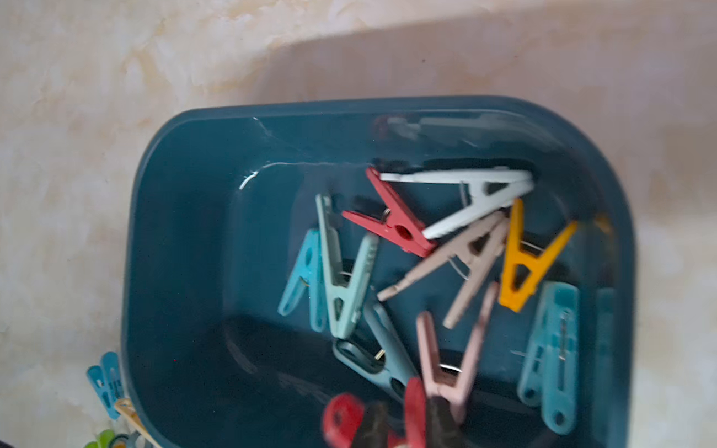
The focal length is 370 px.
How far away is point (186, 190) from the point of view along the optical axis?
0.794 ft

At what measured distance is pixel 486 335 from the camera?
18.3 cm

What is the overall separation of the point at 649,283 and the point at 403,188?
12.6cm

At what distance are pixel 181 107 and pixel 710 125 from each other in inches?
13.44

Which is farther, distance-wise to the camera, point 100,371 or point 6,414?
point 6,414

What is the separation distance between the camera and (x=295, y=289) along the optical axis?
0.241m

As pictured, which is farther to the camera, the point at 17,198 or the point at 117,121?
the point at 17,198

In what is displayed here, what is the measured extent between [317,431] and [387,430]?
5.65 inches

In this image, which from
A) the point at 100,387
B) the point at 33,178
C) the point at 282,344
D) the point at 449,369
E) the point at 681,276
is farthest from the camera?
the point at 33,178

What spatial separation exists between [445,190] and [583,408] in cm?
11.2

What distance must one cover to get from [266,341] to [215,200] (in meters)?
0.094

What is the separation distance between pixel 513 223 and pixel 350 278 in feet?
0.330

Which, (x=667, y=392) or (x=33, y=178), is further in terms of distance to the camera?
(x=33, y=178)

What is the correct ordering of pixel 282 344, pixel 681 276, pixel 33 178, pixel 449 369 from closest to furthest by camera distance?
1. pixel 681 276
2. pixel 449 369
3. pixel 282 344
4. pixel 33 178

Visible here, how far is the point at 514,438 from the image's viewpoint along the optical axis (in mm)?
175

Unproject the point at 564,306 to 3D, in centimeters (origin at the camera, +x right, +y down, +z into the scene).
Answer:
(9.2, 3.4, 15.4)

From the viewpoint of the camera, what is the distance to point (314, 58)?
247mm

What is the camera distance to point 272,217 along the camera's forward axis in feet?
0.850

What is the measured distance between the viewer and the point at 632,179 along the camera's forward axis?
0.152 metres

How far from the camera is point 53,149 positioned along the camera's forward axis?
1.379ft

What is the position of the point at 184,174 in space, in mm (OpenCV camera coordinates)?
(-101, -28, 236)

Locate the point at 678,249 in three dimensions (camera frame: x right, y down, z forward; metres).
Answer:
(0.138, 0.010, 0.143)

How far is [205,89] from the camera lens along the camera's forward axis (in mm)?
300
